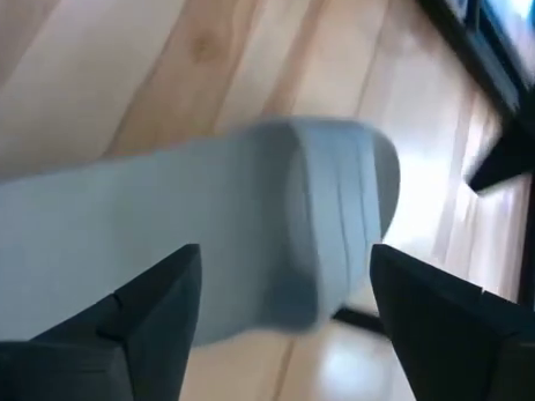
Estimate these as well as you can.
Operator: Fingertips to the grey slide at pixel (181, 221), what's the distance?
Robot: About 89 mm straight-line.
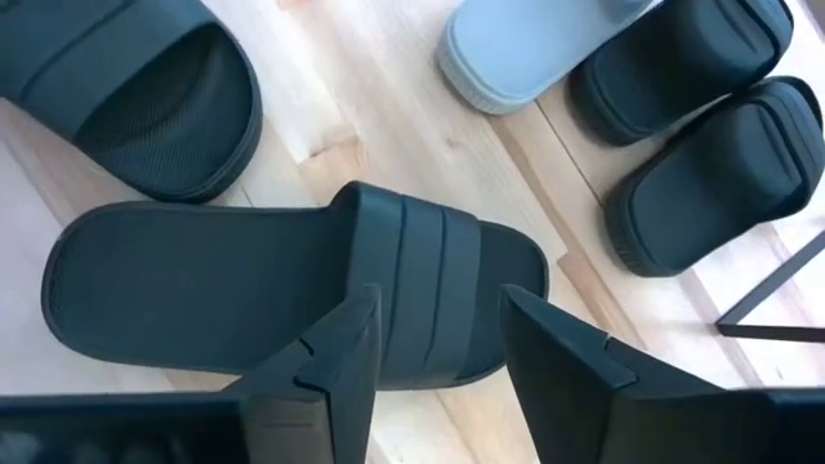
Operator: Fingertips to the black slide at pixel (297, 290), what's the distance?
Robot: About 133 mm straight-line.
